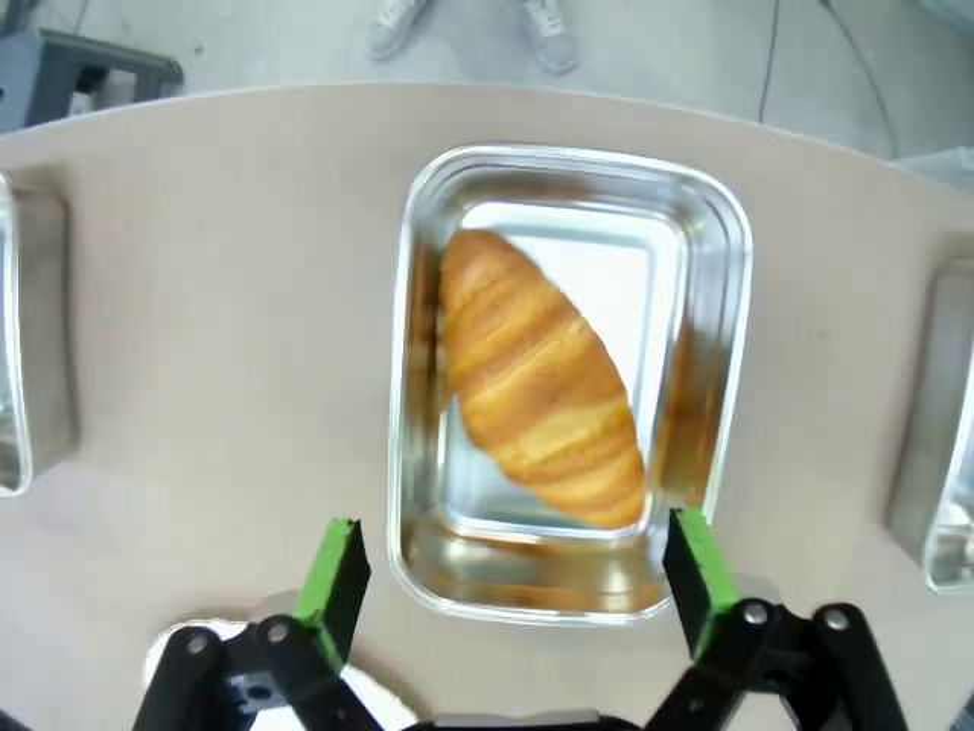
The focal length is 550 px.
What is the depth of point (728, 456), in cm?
25.5
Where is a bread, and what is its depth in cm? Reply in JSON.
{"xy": [541, 373], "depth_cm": 20.5}
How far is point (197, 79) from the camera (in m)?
1.089
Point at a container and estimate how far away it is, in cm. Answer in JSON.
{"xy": [414, 383], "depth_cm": 21.6}
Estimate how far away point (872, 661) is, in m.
0.070
